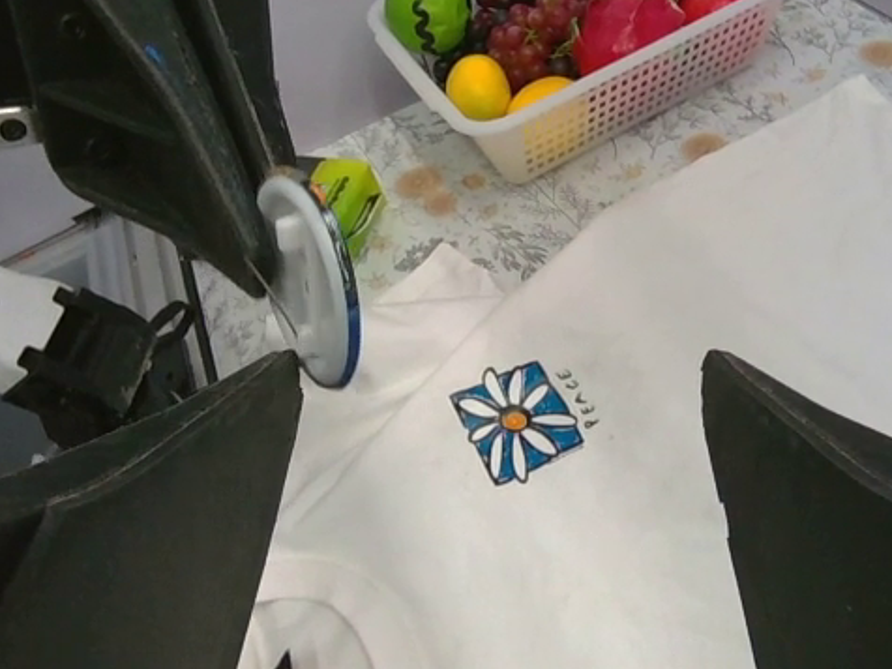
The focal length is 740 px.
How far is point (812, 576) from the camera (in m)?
0.10
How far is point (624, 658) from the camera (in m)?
0.41
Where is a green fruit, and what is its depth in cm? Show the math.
Location: (428, 6)
Edges: (385, 9), (469, 9)
Span in pixels = 469 - 385 = 84 px
True span ≈ 7.7 cm
Depth = focal length × true span / span in pixels = 740 × 7.7 / 84 = 67.8 cm
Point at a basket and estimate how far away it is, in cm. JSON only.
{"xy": [666, 72], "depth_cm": 62.7}
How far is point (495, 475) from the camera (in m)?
0.49
